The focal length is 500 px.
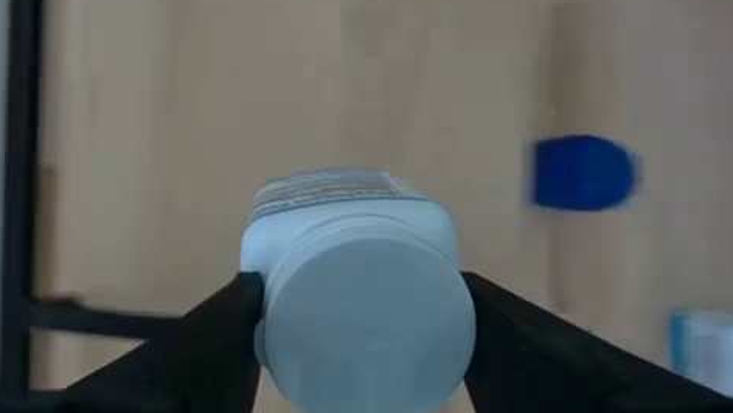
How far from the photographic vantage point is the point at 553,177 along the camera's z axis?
0.274 metres

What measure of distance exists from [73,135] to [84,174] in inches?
1.23

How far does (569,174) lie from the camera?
0.881 feet

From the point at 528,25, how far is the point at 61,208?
368mm

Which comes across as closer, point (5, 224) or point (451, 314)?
point (451, 314)

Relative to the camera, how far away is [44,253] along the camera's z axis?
0.362 m

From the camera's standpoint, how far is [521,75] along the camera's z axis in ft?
1.186

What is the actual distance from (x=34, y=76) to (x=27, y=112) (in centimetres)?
2.9

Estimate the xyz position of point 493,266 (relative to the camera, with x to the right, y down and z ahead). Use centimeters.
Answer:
(8.6, 4.1, 35.7)

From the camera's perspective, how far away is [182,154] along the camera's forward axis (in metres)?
0.216

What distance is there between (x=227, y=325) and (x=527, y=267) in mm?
309

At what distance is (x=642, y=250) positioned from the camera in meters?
0.355

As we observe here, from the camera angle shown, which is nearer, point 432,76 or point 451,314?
point 451,314

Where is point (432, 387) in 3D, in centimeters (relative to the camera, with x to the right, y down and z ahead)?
(1.2, 3.3, 9.3)

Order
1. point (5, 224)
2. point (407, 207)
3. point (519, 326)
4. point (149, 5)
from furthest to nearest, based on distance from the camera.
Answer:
point (5, 224) > point (149, 5) > point (407, 207) > point (519, 326)

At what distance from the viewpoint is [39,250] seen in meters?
0.361

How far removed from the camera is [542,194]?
281 millimetres

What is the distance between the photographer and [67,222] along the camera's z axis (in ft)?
1.188

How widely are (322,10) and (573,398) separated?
234 millimetres

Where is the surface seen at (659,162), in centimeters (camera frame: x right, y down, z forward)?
(19.6, -3.0, 35.7)

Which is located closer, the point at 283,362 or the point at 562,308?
the point at 283,362

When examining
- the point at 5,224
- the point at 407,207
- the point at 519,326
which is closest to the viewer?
the point at 519,326

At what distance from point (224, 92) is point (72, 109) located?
21.4cm
